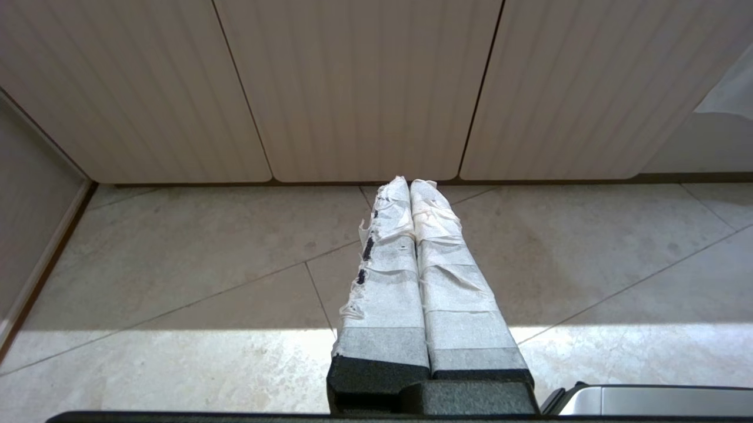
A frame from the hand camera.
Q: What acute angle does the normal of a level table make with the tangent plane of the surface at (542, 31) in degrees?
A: 2 deg
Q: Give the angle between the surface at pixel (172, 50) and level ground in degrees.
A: 89 deg
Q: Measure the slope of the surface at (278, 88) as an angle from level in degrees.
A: 88 deg
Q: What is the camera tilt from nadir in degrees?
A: 36 deg
